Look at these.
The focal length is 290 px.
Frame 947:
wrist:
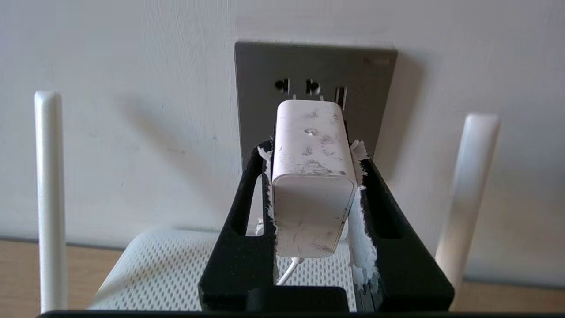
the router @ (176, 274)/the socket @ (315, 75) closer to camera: The socket.
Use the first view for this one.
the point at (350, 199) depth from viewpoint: 0.102 m.
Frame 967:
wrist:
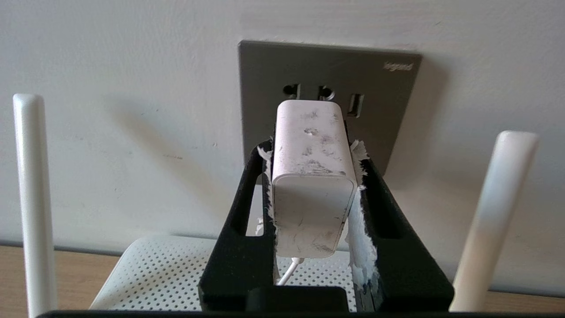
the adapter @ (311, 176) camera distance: 0.096 m.
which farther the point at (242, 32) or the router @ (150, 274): The router @ (150, 274).
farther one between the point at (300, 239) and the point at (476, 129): The point at (476, 129).
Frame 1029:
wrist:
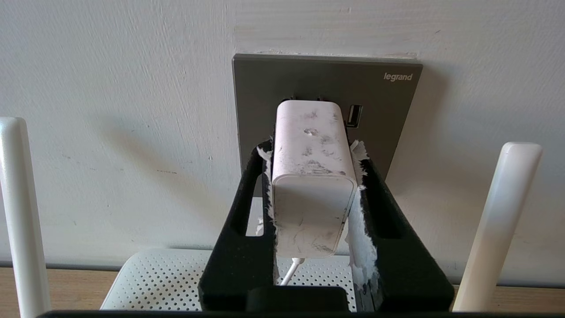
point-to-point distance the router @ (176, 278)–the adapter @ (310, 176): 0.173 m.
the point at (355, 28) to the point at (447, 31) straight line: 0.045 m.
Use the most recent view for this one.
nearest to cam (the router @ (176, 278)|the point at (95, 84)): The point at (95, 84).
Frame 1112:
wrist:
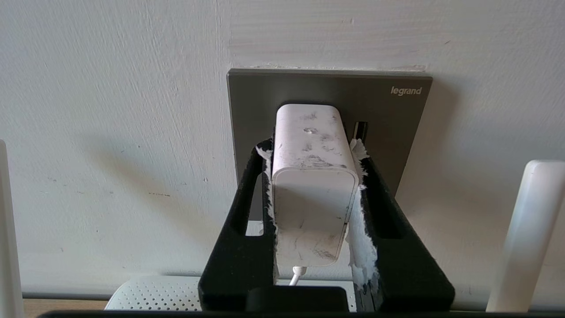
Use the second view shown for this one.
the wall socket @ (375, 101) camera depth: 0.159 m.
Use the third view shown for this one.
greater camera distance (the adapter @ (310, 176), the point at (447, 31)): The point at (447, 31).
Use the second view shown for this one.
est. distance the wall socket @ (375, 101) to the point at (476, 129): 0.069 m.
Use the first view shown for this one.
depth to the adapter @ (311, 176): 0.096 m.
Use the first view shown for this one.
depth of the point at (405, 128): 0.194 m.
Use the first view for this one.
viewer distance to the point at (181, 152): 0.216 m.
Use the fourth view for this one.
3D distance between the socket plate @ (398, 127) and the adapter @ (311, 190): 0.070 m.
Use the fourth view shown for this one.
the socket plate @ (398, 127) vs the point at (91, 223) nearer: The socket plate @ (398, 127).
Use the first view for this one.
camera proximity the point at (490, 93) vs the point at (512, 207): The point at (490, 93).
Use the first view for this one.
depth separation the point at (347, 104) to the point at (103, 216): 0.078 m.
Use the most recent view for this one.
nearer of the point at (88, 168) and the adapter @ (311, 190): The adapter @ (311, 190).
